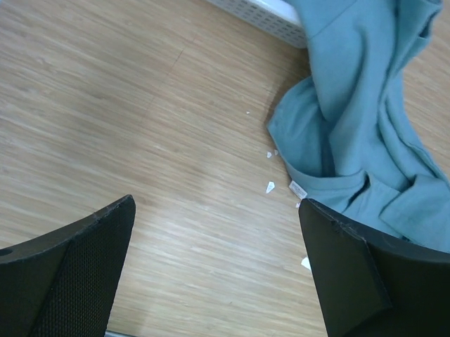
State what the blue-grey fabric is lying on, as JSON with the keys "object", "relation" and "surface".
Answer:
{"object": "blue-grey fabric", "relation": "on", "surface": "wood-look surface"}
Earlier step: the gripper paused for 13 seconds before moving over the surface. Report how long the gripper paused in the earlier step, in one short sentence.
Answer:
The gripper paused for 13 seconds.
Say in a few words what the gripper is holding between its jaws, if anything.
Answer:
Nothing, it's empty.
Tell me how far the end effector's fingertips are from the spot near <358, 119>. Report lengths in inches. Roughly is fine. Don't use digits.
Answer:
Eight inches.
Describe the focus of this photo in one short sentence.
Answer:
The photo is somewhat soft and lacks fine detail.
